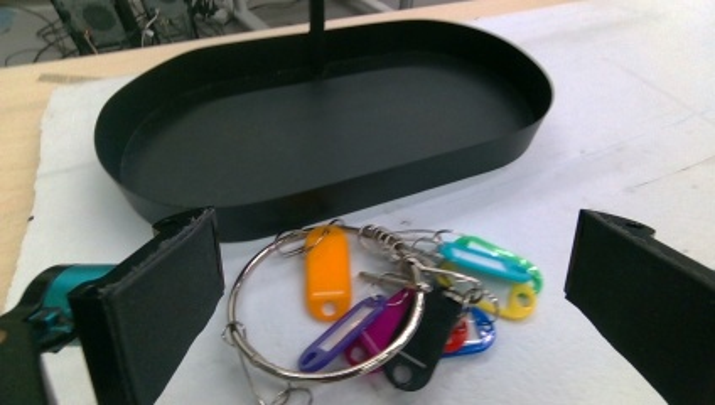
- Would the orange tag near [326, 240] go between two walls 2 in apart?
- Yes.
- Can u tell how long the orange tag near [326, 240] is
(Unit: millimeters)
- 47 mm.
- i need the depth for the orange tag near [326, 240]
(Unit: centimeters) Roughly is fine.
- 19 cm.
